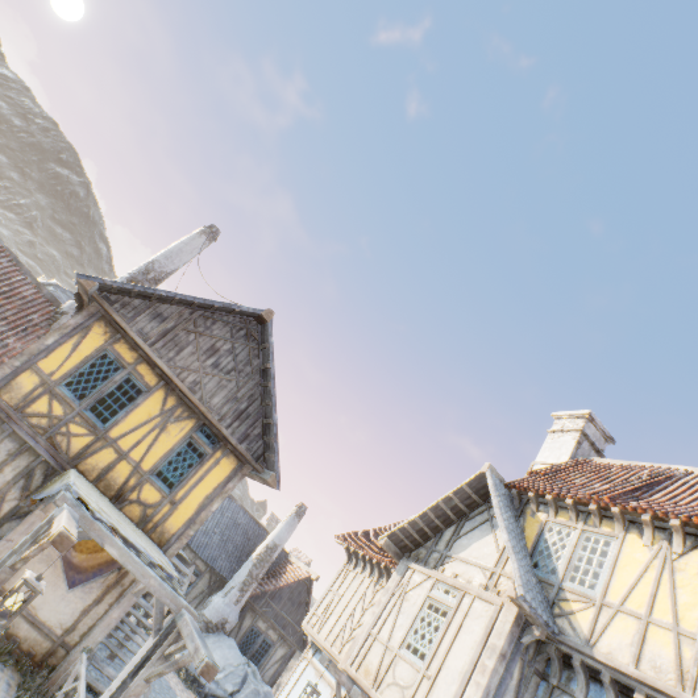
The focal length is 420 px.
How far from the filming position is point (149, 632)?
1679cm

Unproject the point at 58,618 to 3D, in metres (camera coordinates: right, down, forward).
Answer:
(-6.26, 5.75, 9.02)

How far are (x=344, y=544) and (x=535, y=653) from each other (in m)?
8.64

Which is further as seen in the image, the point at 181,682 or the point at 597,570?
the point at 181,682

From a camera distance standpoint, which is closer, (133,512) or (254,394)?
(133,512)

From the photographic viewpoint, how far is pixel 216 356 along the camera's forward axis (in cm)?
1116

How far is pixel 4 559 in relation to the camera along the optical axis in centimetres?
625

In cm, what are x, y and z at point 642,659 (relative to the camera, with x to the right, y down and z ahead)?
(494, 525, 781)

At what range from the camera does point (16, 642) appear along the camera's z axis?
28.1ft

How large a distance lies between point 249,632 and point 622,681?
18.4 m

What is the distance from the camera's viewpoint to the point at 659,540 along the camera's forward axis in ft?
29.7

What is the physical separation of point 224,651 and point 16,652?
39.7ft

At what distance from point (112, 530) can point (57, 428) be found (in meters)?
3.42

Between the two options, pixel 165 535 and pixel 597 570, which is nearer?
pixel 597 570

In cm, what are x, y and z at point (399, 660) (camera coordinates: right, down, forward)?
(109, 702, 1006)

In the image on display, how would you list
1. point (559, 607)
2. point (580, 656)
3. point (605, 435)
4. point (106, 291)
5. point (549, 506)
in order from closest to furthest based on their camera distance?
point (580, 656) < point (559, 607) < point (106, 291) < point (549, 506) < point (605, 435)

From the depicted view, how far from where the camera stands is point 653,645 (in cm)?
785

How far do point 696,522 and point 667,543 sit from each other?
728 millimetres

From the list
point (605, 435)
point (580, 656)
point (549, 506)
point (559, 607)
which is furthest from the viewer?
point (605, 435)

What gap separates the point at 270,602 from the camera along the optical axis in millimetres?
21809

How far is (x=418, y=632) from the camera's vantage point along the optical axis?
10.3 metres

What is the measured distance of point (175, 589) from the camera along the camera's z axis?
7967 mm

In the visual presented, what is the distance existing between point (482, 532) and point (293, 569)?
1560cm
